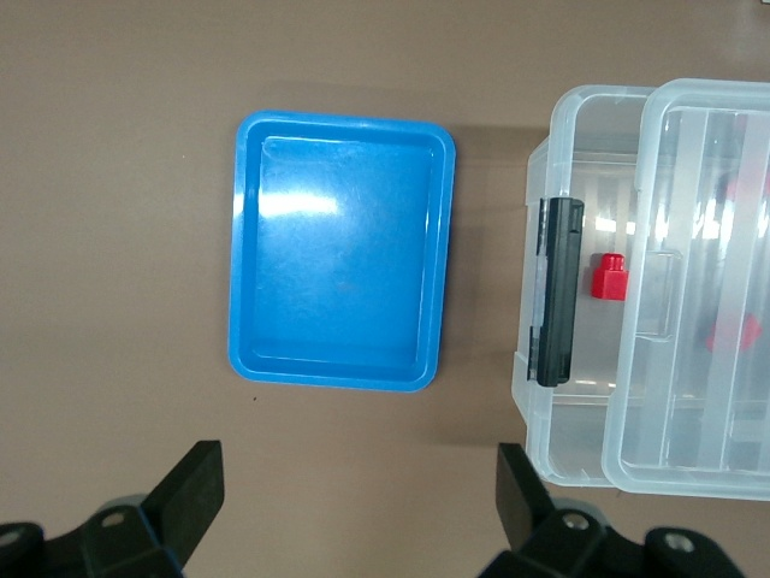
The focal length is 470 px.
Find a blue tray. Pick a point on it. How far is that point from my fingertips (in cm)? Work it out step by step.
Where the fingertips would meet: pixel (359, 470), depth ≈ 16.4 cm
Blue tray: pixel (343, 201), depth ≈ 59.0 cm
Forward = object depth - fingertip depth = 59.0 - 16.4 = 42.6 cm
Right of the fingertips ≈ -4.7 cm
Down from the fingertips ≈ -17.9 cm
Total distance = √(forward² + right² + down²) = √(42.6² + (-4.7)² + (-17.9)²) = 46.4 cm
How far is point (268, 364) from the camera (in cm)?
60.1
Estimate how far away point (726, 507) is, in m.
0.649
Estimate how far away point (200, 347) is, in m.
0.611
